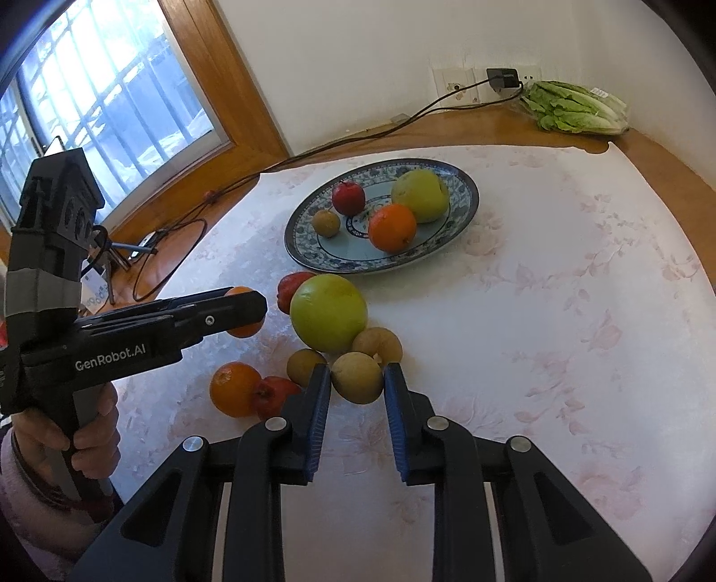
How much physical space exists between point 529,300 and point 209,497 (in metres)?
0.183

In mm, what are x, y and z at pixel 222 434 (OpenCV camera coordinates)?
(-90, 90, 154)

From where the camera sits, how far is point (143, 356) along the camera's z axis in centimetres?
8.3

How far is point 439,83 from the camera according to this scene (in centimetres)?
40.7

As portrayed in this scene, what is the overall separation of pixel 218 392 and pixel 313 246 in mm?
147

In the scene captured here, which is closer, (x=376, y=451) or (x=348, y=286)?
(x=376, y=451)

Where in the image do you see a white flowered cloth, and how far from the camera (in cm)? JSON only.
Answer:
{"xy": [560, 314], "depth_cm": 13.3}

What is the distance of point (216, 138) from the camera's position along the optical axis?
1.721 ft

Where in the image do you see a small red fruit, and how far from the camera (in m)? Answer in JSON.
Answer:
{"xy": [273, 394], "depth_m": 0.134}

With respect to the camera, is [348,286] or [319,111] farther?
[319,111]

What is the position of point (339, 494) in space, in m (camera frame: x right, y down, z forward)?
(-0.009, 0.097, 0.114)

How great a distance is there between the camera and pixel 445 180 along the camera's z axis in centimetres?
24.1

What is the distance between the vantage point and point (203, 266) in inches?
12.17

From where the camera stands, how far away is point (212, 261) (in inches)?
12.15

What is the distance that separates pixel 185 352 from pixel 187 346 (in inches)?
5.43

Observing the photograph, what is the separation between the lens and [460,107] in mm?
437

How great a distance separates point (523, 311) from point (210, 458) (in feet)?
0.557

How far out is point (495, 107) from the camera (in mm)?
398

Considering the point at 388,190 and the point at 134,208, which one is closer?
the point at 388,190

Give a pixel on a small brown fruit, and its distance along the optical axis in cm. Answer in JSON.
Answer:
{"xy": [357, 377], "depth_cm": 11.0}
